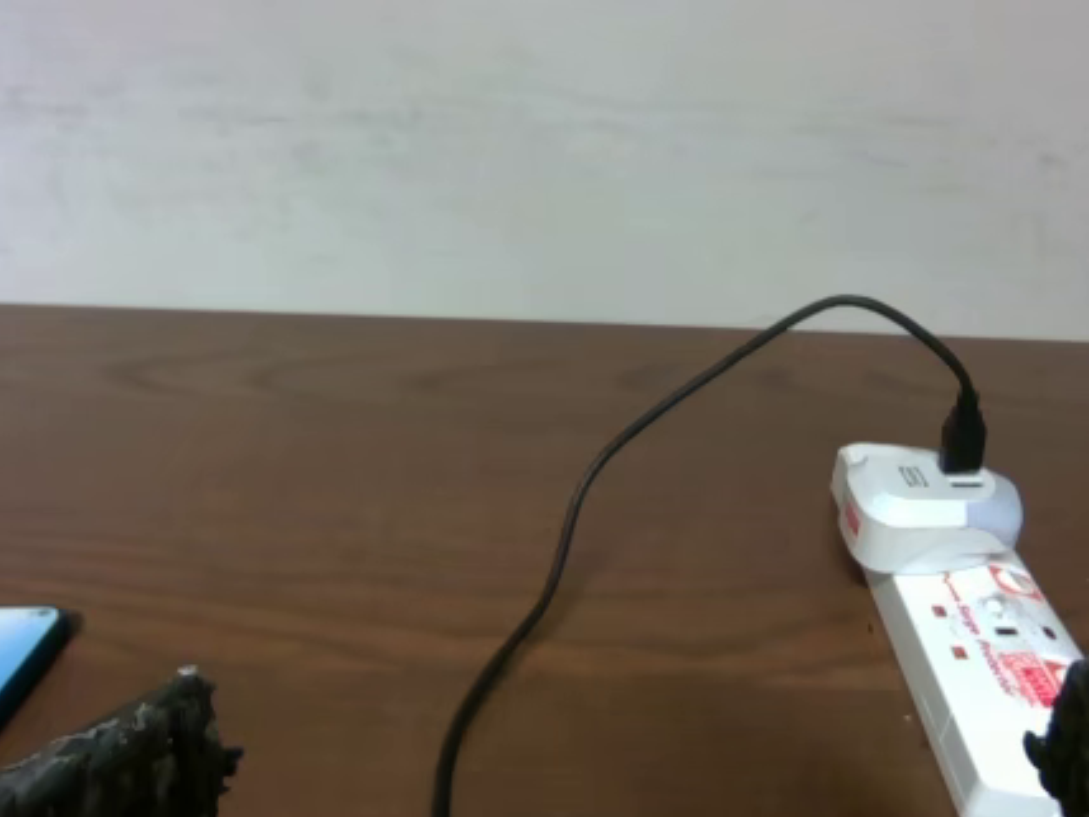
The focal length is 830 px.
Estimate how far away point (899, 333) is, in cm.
60.8
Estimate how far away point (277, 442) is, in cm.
46.2
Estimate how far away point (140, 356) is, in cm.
55.1
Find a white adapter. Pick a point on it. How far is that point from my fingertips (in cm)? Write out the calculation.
Where the fingertips would meet: pixel (615, 755), depth: about 9.5 cm
White adapter: pixel (983, 643), depth: about 30.5 cm
Ahead = object depth - fingertip depth = 30.5 - 9.5 = 21.0 cm
Right of the fingertips: about 13.7 cm
Down from the fingertips: about 3.6 cm
Total distance = sqrt(ahead^2 + right^2 + down^2) = sqrt(21.0^2 + 13.7^2 + 3.6^2) = 25.3 cm
